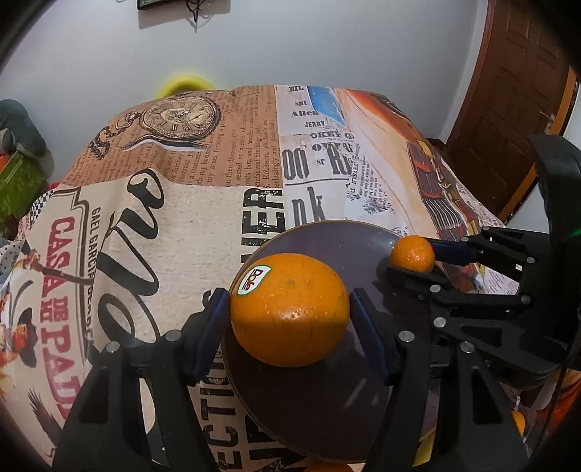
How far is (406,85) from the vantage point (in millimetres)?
1144

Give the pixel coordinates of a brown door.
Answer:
[508,95]

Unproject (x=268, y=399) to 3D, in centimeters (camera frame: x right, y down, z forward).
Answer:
(-1.3, 9.6, 10.3)

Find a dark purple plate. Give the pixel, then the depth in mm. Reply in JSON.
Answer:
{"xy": [326, 407], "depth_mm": 107}

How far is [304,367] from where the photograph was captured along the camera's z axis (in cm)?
12.7

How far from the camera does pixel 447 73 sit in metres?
1.083

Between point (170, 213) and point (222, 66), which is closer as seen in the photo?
point (170, 213)

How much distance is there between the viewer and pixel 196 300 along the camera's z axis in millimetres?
153

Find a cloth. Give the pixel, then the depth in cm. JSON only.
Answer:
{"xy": [174, 224], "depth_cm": 19.0}

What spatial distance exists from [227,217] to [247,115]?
0.196 m

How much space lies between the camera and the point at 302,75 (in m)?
0.958

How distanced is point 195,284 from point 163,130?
0.725 ft

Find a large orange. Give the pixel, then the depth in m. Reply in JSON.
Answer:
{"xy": [290, 308], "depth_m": 0.094}

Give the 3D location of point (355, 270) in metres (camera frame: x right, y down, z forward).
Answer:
(0.054, 0.030, 0.178)

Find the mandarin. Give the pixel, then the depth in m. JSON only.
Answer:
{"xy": [413, 253], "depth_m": 0.145}

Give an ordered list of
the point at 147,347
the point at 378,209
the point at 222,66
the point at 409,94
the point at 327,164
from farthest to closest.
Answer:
1. the point at 409,94
2. the point at 222,66
3. the point at 327,164
4. the point at 378,209
5. the point at 147,347

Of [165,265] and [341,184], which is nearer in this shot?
[165,265]

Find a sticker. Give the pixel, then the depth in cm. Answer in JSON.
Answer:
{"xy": [254, 278], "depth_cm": 10.6}

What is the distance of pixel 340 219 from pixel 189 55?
41.18 inches

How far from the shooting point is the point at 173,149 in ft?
0.782

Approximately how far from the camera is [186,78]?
0.757 m

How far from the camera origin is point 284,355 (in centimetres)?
9.5

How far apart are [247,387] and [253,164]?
228 mm
